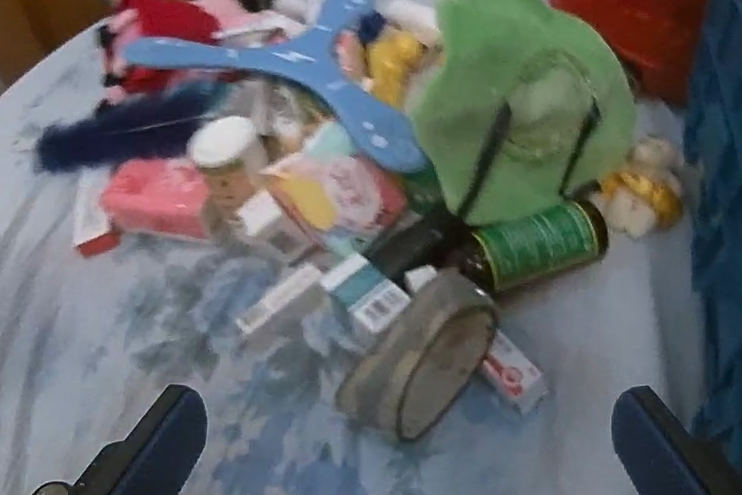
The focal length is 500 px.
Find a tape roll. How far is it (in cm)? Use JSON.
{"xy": [426, 357], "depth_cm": 25.5}
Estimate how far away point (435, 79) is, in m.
0.265
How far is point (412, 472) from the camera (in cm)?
26.7
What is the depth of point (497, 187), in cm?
32.0
